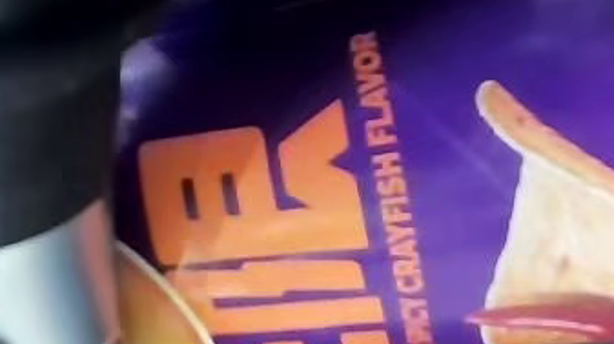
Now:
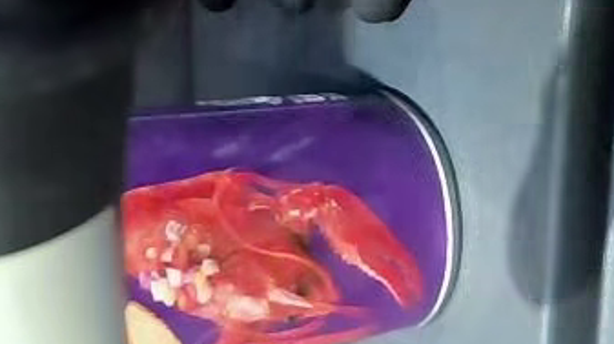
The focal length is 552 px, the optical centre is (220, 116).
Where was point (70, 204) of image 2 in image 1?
on the gripper
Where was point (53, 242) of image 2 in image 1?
on the gripper
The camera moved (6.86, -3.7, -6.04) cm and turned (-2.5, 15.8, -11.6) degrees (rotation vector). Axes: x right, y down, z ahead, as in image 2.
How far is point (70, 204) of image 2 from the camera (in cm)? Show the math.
In image 1: it moves with the camera, so can't triangulate
Depth by eye: about 6.4 cm
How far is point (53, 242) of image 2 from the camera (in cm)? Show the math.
In image 1: it moves with the camera, so can't triangulate
Depth by eye: about 6.5 cm
